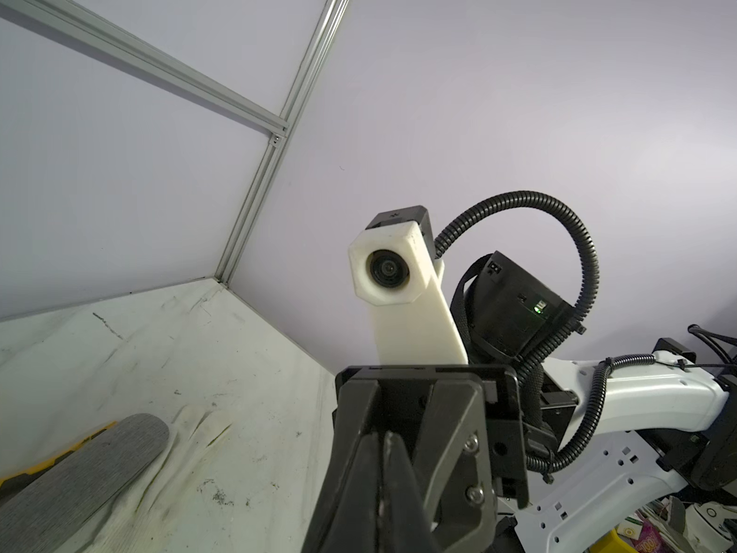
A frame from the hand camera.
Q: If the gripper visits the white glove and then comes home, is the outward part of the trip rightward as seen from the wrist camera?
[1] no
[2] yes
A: [1]
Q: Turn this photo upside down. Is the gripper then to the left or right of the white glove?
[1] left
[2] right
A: [1]
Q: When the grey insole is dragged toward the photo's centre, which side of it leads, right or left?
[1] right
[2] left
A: [1]
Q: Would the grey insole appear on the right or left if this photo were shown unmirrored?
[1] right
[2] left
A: [2]
